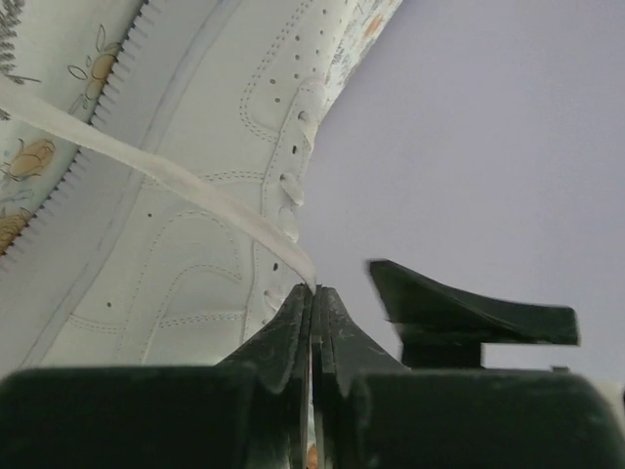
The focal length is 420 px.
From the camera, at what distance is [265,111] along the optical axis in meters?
0.166

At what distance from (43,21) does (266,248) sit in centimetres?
10.6

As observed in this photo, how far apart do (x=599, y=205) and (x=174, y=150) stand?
76.8 centimetres

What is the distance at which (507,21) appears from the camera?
665mm

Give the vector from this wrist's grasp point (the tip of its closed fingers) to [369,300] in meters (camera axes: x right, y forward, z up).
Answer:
(0.111, 0.671, -0.109)

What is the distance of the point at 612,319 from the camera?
738 millimetres

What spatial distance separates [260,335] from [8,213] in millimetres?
134

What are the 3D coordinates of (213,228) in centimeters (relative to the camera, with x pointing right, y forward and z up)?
(-4.0, 17.2, 0.3)

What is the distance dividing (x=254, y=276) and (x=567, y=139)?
70.5cm

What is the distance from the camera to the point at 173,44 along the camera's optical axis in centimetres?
15.6

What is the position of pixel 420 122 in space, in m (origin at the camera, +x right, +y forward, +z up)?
(0.187, 0.725, 0.194)

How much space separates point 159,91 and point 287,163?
57mm

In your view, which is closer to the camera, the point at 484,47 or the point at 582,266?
the point at 484,47

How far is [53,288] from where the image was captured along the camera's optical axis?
0.575 ft

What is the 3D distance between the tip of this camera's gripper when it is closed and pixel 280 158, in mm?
61

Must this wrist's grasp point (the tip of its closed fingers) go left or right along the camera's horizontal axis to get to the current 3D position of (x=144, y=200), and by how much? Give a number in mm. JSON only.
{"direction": "left", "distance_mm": 70}

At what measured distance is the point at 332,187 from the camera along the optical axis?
2.556ft

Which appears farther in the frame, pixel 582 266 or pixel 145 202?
pixel 582 266

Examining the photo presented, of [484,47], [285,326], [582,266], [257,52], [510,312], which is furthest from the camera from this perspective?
[582,266]

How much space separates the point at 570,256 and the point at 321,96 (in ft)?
2.356

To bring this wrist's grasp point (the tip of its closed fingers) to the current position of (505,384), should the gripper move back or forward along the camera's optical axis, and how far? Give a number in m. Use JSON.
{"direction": "back", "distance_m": 0.117}

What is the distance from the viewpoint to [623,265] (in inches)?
28.30

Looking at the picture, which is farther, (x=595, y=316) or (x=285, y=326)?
(x=595, y=316)

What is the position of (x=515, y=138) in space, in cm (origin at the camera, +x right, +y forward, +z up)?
(34.5, 70.4, 16.4)

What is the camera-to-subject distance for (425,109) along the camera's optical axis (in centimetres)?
71.9

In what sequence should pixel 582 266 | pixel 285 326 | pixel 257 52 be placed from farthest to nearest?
1. pixel 582 266
2. pixel 257 52
3. pixel 285 326

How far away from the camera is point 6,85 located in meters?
0.127
